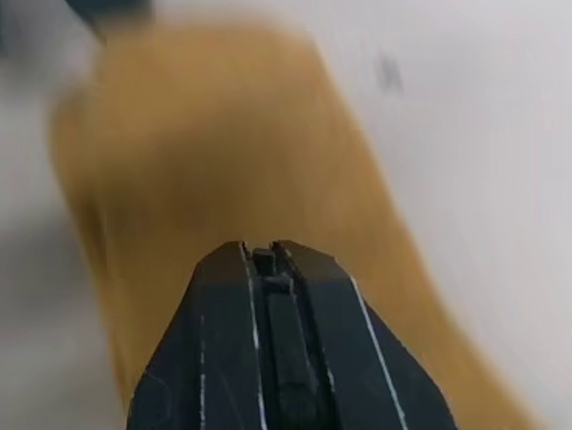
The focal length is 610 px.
The distance between the lens and pixel (124, 183) is one hundred twenty-two millimetres.
The estimated depth of pixel (313, 288) from the camera is seventy-four millimetres.
Pixel (300, 381) appears at a camera distance of sixty-four millimetres.
The camera's distance to pixel (266, 337) comes out to sixty-eight millimetres.
The camera is separated from pixel (254, 303) by seventy-two millimetres.
